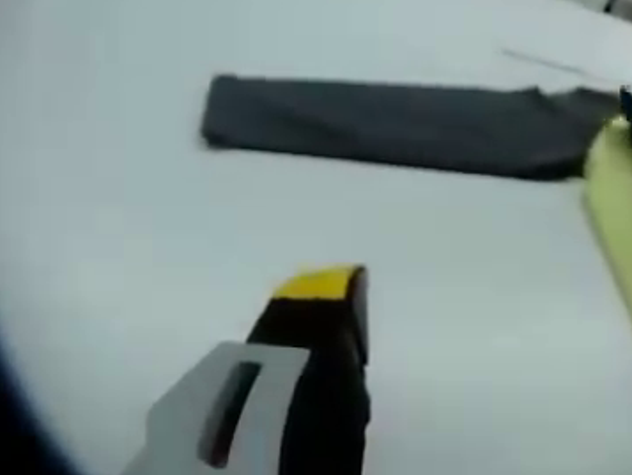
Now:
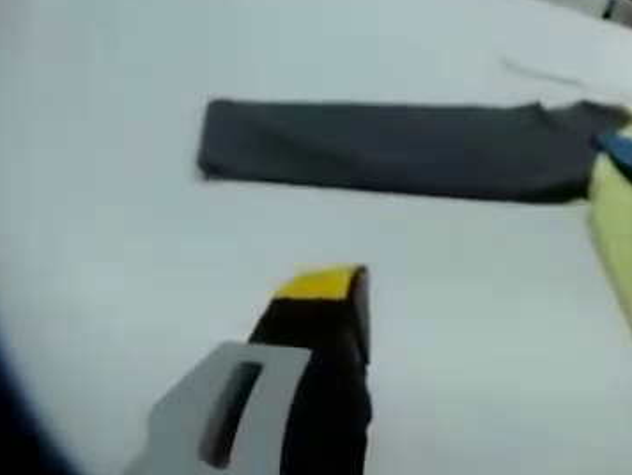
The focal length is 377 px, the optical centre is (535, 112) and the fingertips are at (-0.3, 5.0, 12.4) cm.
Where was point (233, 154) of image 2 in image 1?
[237, 124]
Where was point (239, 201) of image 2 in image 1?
[242, 174]
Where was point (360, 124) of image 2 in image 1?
[362, 102]
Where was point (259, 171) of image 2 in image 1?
[262, 141]
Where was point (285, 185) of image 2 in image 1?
[289, 155]
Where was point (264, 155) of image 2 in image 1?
[268, 126]
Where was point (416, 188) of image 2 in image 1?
[417, 161]
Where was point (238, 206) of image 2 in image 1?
[240, 180]
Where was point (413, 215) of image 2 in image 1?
[412, 189]
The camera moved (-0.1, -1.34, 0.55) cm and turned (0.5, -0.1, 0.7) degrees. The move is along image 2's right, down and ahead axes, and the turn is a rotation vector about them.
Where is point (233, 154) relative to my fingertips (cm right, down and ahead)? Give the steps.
Same point in image 1: (237, 124)
Lens distortion: too large to triangulate
Depth ≈ 18.6 cm
Right of the camera ≈ -19.7 cm
Down from the camera ≈ 2.7 cm
Offset = (right, down, depth) - fingertips = (-19.7, 2.7, 18.6) - (-0.3, 5.0, 12.4) = (-19.4, -2.3, 6.2) cm
Between the fingers? no
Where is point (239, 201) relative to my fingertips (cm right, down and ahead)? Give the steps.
Same point in image 1: (242, 174)
Lens distortion: too large to triangulate
Depth ≈ 16.2 cm
Right of the camera ≈ -17.0 cm
Down from the camera ≈ 5.1 cm
Offset = (right, down, depth) - fingertips = (-17.0, 5.1, 16.2) - (-0.3, 5.0, 12.4) = (-16.7, 0.1, 3.8) cm
Between the fingers? no
